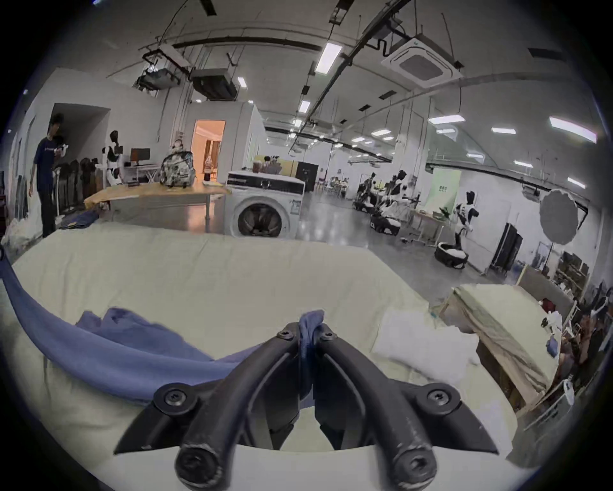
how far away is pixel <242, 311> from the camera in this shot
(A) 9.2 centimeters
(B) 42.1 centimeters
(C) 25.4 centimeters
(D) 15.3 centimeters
B

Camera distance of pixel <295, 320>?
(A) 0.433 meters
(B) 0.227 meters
A

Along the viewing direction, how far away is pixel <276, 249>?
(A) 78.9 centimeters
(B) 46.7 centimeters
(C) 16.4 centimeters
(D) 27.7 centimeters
A

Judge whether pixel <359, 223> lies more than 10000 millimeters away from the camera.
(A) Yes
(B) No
B

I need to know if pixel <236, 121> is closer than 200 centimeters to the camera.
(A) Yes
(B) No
B

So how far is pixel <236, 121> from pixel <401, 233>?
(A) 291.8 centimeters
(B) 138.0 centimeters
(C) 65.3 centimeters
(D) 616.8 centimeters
D

